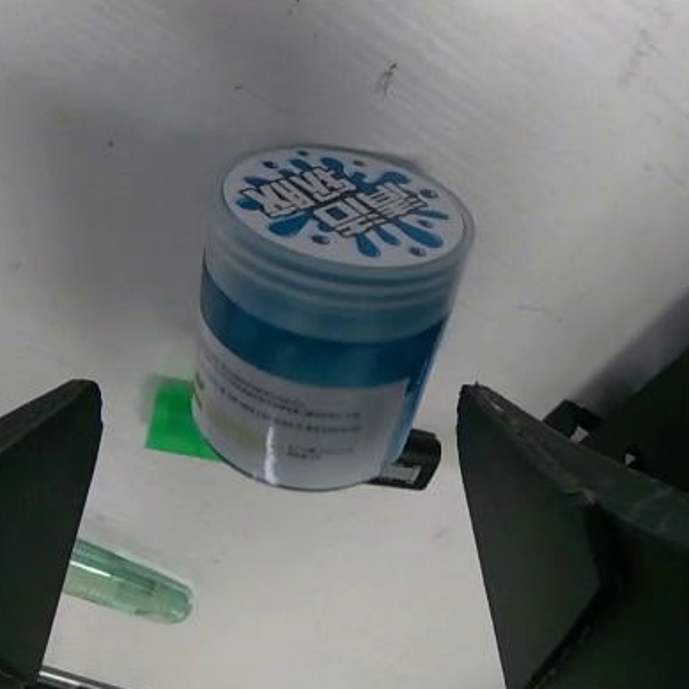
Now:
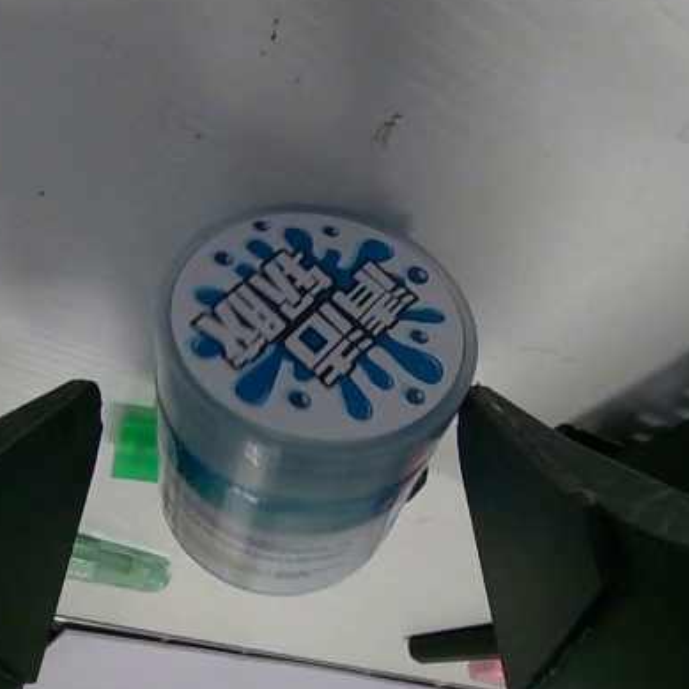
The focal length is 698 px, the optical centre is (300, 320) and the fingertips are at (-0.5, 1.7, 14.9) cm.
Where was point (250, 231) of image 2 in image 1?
[294, 154]
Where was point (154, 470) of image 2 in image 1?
[190, 436]
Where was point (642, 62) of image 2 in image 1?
[579, 14]
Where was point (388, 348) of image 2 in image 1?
[399, 225]
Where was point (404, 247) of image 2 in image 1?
[419, 178]
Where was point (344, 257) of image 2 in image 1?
[369, 177]
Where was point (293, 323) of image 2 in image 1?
[321, 203]
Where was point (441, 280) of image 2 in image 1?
[449, 199]
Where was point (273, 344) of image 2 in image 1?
[303, 211]
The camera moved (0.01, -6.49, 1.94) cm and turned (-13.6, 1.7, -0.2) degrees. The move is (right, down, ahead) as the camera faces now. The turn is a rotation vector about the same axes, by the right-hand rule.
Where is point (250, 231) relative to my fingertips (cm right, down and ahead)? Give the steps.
Match in image 1: (294, 154)
Lens distortion: small
With the camera's turn undone = (294, 154) rotated by (13.6, -1.7, 0.2) degrees = (273, -36)
Parallax in y = -36 − 231 = -267 px
Pixels from centre = -36 − 320 = -356 px
Depth = (focal length × move down − pixels from centre × move ahead) / parallax = (698 × (-6.49) − (-356) × 1.94) / (-267) = (-4530.02 − (-690.64)) / (-267) = -3839.38 / (-267) = 14.4 cm
Right of the camera = (x − centre x) × depth / focal length = (250 − 300) × 14.4 / 698 = -1.0 cm
Down from the camera = (y − centre y) × depth / focal length = (231 − 320) × 14.4 / 698 = -1.8 cm
From the fingertips = (right, down, depth) − fingertips = (-1.0, -1.8, 14.4) − (-0.5, 1.7, 14.9) = (-0.5, -3.5, -0.5) cm
Between the fingers? no
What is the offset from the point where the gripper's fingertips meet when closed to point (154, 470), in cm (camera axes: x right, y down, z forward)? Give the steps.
Match in image 1: (190, 436)
Lens distortion: small
With the camera's turn undone = (190, 436) rotated by (13.6, -1.7, 0.2) degrees = (170, 269)
Parallax in y = 269 − 470 = -201 px
Pixels from centre = 269 − 320 = -51 px
Depth = (focal length × move down − pixels from centre × move ahead) / parallax = (698 × (-6.49) − (-51) × 1.94) / (-201) = (-4530.02 − (-98.94)) / (-201) = -4431.08 / (-201) = 22.0 cm
Right of the camera = (x − centre x) × depth / focal length = (154 − 300) × 22.0 / 698 = -4.6 cm
Down from the camera = (y − centre y) × depth / focal length = (470 − 320) × 22.0 / 698 = 4.7 cm
From the fingertips = (right, down, depth) − fingertips = (-4.6, 4.7, 22.0) − (-0.5, 1.7, 14.9) = (-4.1, 3.0, 7.1) cm
Between the fingers? no
